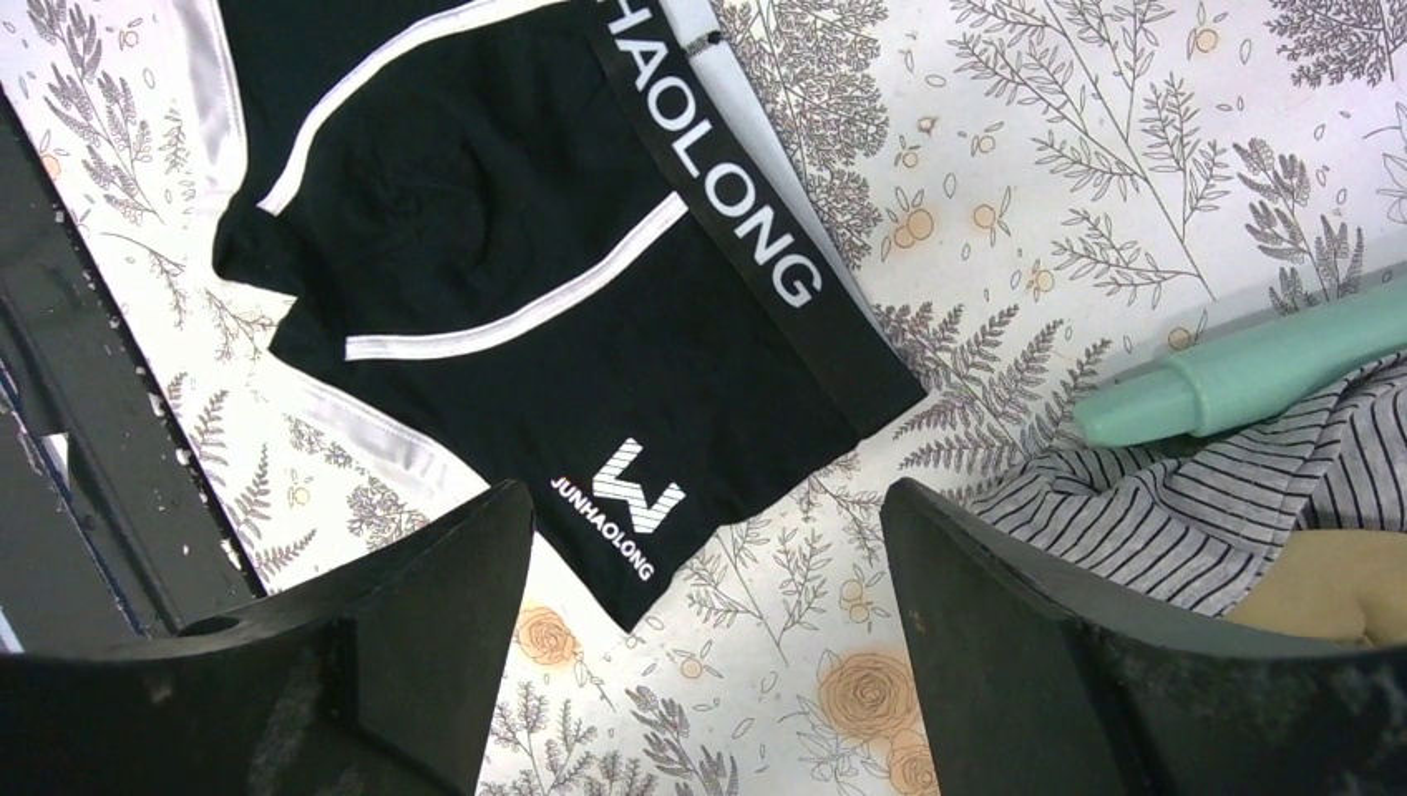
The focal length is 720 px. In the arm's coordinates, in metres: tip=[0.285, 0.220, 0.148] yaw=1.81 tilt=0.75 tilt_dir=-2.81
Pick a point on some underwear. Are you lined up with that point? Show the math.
Underwear: pixel (578, 324)
Spot straight below the gripper: (741, 409)
Offset right in the image ≈ -0.065 m
Offset up in the image ≈ 0.034 m
Image right, in the arm's axes = (cos(yaw), sin(yaw)) = (cos(1.81), sin(1.81)) = (-0.237, 0.972)
Image up, in the arm's axes = (-sin(yaw), cos(yaw)) = (-0.972, -0.237)
Move = offset right * image right + offset up * image up = -0.065 * (-0.237, 0.972) + 0.034 * (-0.972, -0.237) = (-0.018, -0.071) m
New position = tip + move = (0.285, 0.220) + (-0.018, -0.071) = (0.267, 0.149) m
Distance to move = sqrt((-0.018)^2 + (-0.071)^2) = 0.073 m
Lined up (within 0.02 m)? 0.073 >= 0.02, so no
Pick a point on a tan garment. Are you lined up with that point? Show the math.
Tan garment: pixel (1331, 592)
Spot straight below the gripper: (741, 409)
Offset right in the image ≈ 0.211 m
Offset up in the image ≈ -0.063 m
Image right, in the arm's axes = (cos(yaw), sin(yaw)) = (cos(1.81), sin(1.81)) = (-0.237, 0.972)
Image up, in the arm's axes = (-sin(yaw), cos(yaw)) = (-0.972, -0.237)
Move = offset right * image right + offset up * image up = 0.211 * (-0.237, 0.972) + (-0.063) * (-0.972, -0.237) = (0.011, 0.220) m
New position = tip + move = (0.285, 0.220) + (0.011, 0.220) = (0.296, 0.440) m
Distance to move = sqrt(0.011^2 + 0.220^2) = 0.220 m
Lined up (within 0.02 m)? 0.220 >= 0.02, so no
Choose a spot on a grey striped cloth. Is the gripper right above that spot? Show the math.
Grey striped cloth: pixel (1175, 523)
Spot straight below the gripper: (741, 409)
Offset right in the image ≈ 0.147 m
Offset up in the image ≈ -0.033 m
Image right, in the arm's axes = (cos(yaw), sin(yaw)) = (cos(1.81), sin(1.81)) = (-0.237, 0.972)
Image up, in the arm's axes = (-sin(yaw), cos(yaw)) = (-0.972, -0.237)
Move = offset right * image right + offset up * image up = 0.147 * (-0.237, 0.972) + (-0.033) * (-0.972, -0.237) = (-0.003, 0.151) m
New position = tip + move = (0.285, 0.220) + (-0.003, 0.151) = (0.282, 0.371) m
Distance to move = sqrt((-0.003)^2 + 0.151^2) = 0.151 m
Lined up (within 0.02 m)? 0.151 >= 0.02, so no
